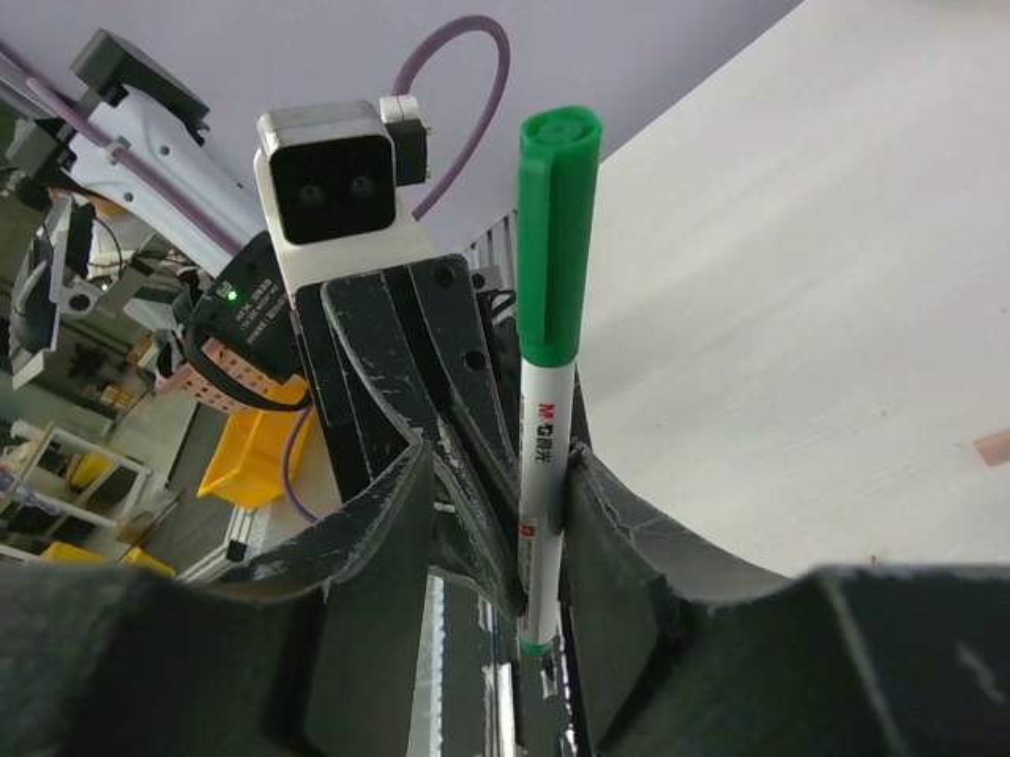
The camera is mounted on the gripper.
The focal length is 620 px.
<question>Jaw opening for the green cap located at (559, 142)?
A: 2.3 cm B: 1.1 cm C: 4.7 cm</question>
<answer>B: 1.1 cm</answer>
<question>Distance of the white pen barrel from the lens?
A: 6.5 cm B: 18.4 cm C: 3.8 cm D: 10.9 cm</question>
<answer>D: 10.9 cm</answer>
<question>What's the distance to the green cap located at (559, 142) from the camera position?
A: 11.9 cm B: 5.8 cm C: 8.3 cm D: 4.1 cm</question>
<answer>C: 8.3 cm</answer>
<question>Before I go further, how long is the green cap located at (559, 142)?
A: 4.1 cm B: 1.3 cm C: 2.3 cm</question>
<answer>A: 4.1 cm</answer>
